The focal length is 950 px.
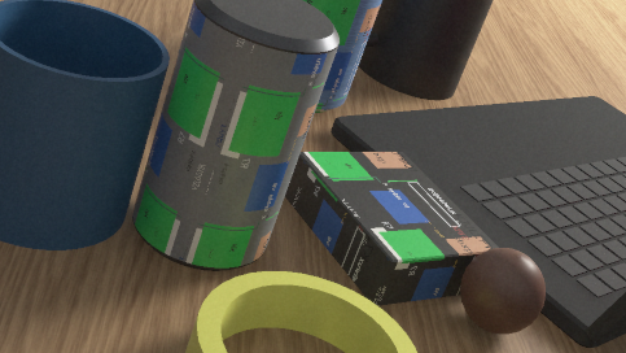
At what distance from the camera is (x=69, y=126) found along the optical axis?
1.319ft

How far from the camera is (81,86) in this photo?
0.394 meters

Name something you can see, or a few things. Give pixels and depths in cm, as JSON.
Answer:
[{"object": "mug", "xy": [432, 11], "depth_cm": 68.9}, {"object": "can", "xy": [232, 123], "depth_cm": 41.2}]

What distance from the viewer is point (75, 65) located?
1.537 feet

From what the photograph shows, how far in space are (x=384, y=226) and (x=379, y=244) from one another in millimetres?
18

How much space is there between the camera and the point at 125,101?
0.407 meters

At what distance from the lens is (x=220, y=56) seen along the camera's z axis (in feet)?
1.315

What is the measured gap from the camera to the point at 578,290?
52.1 centimetres

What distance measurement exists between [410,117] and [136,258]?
0.266 m

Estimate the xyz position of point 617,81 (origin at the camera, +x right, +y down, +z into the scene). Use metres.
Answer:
(0.307, -0.096, 0.936)

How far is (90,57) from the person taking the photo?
46.7cm

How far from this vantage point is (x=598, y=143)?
0.729 metres

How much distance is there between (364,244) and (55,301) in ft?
0.484

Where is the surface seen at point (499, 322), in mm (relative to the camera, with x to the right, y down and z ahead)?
(91, 71, 461)
